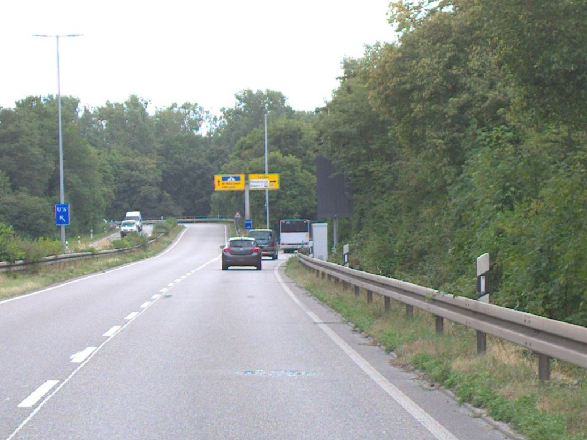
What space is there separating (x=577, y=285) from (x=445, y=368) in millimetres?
15820

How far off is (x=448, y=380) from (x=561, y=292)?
16.3 m

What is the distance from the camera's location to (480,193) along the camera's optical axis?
5216cm

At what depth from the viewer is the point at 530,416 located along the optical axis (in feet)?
49.4

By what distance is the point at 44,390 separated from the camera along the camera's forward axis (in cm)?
1902

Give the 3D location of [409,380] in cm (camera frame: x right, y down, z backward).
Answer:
(124, 169, -2075)

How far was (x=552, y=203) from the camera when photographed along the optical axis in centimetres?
3915

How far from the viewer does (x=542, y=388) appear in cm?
1698

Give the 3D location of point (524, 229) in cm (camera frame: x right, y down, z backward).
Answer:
(466, 18, -3962)

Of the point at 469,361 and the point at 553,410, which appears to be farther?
the point at 469,361

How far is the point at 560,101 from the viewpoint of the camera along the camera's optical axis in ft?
98.0

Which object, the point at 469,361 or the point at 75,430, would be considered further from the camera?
the point at 469,361

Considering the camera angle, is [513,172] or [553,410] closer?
[553,410]

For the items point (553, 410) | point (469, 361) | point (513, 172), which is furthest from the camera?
point (513, 172)

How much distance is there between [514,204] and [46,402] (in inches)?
1144

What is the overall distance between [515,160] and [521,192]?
1.92 m

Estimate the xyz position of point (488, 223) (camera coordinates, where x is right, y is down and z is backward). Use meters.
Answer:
(4.81, 0.09, -48.27)

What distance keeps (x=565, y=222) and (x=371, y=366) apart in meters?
16.9

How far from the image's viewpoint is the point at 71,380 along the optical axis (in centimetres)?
1992

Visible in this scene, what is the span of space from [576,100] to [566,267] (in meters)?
8.47

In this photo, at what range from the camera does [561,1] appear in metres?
27.0

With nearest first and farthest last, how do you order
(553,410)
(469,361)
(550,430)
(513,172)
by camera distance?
(550,430) → (553,410) → (469,361) → (513,172)

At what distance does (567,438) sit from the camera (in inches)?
527
